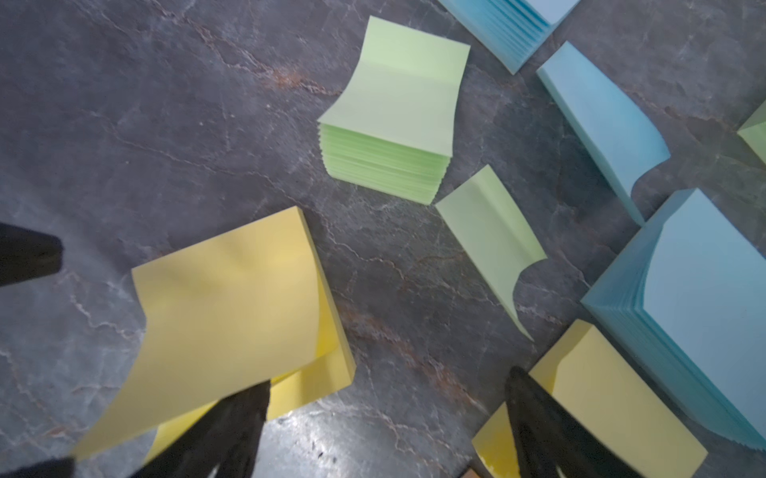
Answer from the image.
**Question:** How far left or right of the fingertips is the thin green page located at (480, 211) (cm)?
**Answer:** 4.7 centimeters to the right

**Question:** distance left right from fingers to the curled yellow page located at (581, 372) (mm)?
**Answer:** 87 millimeters to the right

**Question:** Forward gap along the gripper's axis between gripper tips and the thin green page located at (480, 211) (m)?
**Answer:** 0.063 meters

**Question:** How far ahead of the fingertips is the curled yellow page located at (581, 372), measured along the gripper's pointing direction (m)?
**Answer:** 0.019 meters

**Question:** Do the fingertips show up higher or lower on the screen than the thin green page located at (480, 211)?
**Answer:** lower

